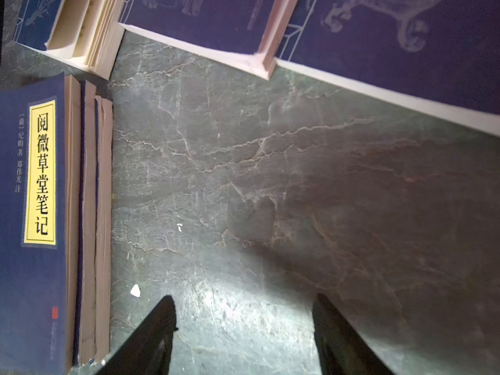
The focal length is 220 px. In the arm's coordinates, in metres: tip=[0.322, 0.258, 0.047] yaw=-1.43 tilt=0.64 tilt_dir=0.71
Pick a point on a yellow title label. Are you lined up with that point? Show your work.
Yellow title label: pixel (40, 226)
Going straight down, the gripper lands at: (266, 282)
Gap right in the picture: about -0.156 m
Gap up in the picture: about 0.027 m
Picture right, in the arm's axes = (cos(yaw), sin(yaw)) = (cos(-1.43), sin(-1.43)) = (0.140, -0.990)
Picture up, in the arm's axes = (-sin(yaw), cos(yaw)) = (0.990, 0.140)
Move = gap right * picture right + gap up * picture up = -0.156 * (0.140, -0.990) + 0.027 * (0.990, 0.140) = (0.005, 0.158) m
New position = tip + move = (0.322, 0.258) + (0.005, 0.158) = (0.327, 0.416) m
Distance to move = sqrt(0.005^2 + 0.158^2) = 0.158 m
Lined up (within 0.02 m)? 0.158 >= 0.02, so no
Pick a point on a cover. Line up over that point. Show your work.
Cover: pixel (1, 293)
Going straight down, the gripper lands at: (266, 282)
Gap right in the picture: about -0.201 m
Gap up in the picture: about -0.024 m
Picture right, in the arm's axes = (cos(yaw), sin(yaw)) = (cos(-1.43), sin(-1.43)) = (0.140, -0.990)
Picture up, in the arm's axes = (-sin(yaw), cos(yaw)) = (0.990, 0.140)
Move = gap right * picture right + gap up * picture up = -0.201 * (0.140, -0.990) + (-0.024) * (0.990, 0.140) = (-0.052, 0.196) m
New position = tip + move = (0.322, 0.258) + (-0.052, 0.196) = (0.270, 0.454) m
Distance to move = sqrt((-0.052)^2 + 0.196^2) = 0.203 m
Lined up already (within 0.02 m)? 0.203 >= 0.02, so no
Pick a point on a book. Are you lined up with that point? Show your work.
Book: pixel (230, 29)
Going straight down, the gripper lands at: (266, 282)
Gap right in the picture: about -0.015 m
Gap up in the picture: about 0.135 m
Picture right, in the arm's axes = (cos(yaw), sin(yaw)) = (cos(-1.43), sin(-1.43)) = (0.140, -0.990)
Picture up, in the arm's axes = (-sin(yaw), cos(yaw)) = (0.990, 0.140)
Move = gap right * picture right + gap up * picture up = -0.015 * (0.140, -0.990) + 0.135 * (0.990, 0.140) = (0.132, 0.034) m
New position = tip + move = (0.322, 0.258) + (0.132, 0.034) = (0.454, 0.292) m
Distance to move = sqrt(0.132^2 + 0.034^2) = 0.136 m
Lined up (within 0.02 m)? 0.136 >= 0.02, so no
